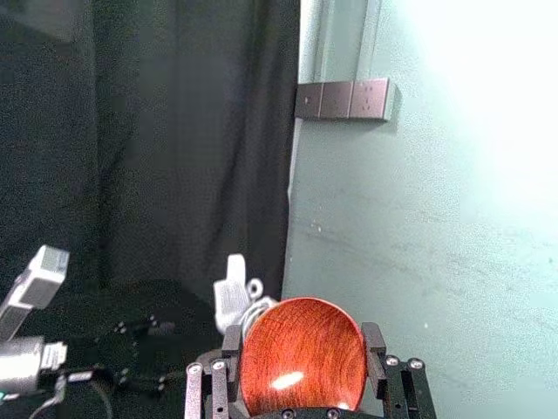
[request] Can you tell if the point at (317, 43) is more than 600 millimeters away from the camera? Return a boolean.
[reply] True
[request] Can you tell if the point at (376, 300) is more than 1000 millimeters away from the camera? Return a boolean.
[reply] False
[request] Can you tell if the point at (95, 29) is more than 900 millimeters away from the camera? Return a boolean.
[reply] False
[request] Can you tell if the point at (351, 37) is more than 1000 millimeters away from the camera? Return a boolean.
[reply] False
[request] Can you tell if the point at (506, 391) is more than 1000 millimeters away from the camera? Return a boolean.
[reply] False
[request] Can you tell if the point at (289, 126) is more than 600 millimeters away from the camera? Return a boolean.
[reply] True
